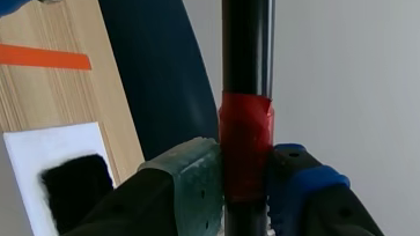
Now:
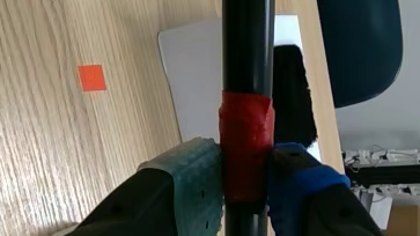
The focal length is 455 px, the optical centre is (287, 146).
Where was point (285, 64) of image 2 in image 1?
[86, 178]
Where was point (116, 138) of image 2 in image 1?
out of view
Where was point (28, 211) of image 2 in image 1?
out of view
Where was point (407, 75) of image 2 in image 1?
hidden
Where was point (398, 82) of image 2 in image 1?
hidden
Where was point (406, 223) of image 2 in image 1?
out of view
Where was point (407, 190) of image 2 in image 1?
out of view
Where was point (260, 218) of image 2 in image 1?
on the gripper
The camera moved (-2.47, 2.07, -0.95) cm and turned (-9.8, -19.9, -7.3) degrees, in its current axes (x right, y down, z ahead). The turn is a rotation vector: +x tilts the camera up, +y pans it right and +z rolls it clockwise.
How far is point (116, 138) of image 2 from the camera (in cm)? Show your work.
Match in image 1: out of view, so can't triangulate
Depth by eye ≈ 34.9 cm
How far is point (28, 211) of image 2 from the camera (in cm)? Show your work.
Match in image 1: out of view, so can't triangulate
Depth by eye ≈ 28.9 cm
